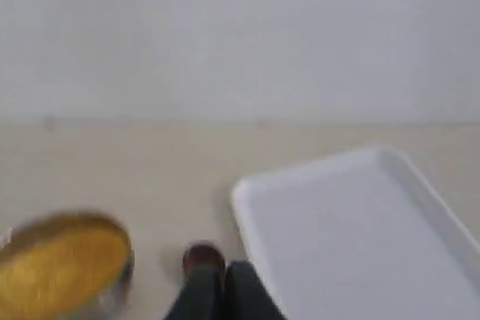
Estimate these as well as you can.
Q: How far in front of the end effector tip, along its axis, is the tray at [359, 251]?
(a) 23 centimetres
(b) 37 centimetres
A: (b)
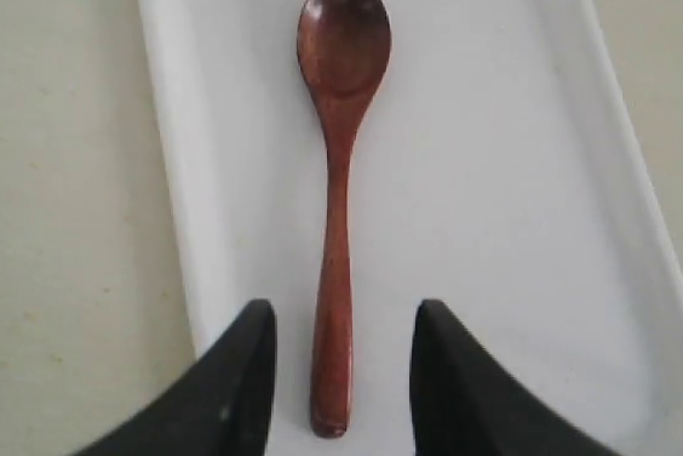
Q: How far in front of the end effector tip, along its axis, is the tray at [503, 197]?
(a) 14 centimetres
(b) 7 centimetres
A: (a)
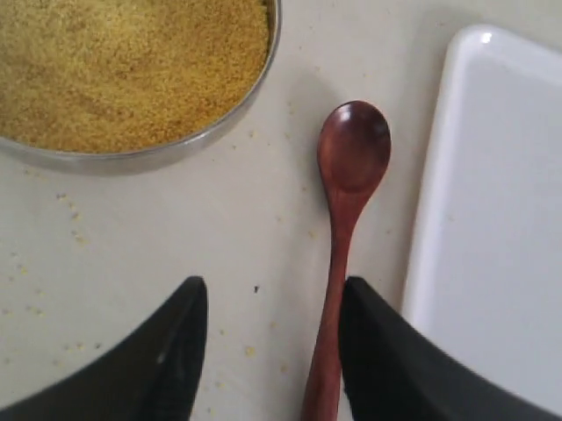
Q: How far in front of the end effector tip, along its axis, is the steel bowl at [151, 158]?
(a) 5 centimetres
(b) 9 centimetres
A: (a)
